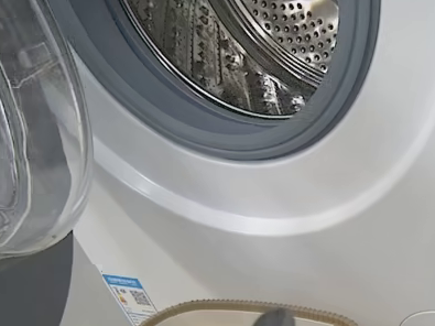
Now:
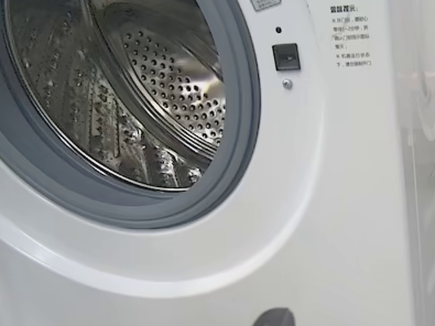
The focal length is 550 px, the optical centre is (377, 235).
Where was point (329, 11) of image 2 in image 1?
out of view
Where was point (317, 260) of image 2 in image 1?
out of view
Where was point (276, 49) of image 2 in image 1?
out of view
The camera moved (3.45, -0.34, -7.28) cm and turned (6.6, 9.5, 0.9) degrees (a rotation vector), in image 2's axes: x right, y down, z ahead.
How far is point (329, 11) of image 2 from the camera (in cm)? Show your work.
In image 1: out of view, so can't triangulate
Estimated depth ≈ 41.2 cm
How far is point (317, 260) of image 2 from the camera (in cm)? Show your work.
In image 1: out of view, so can't triangulate
Estimated depth ≈ 53.2 cm
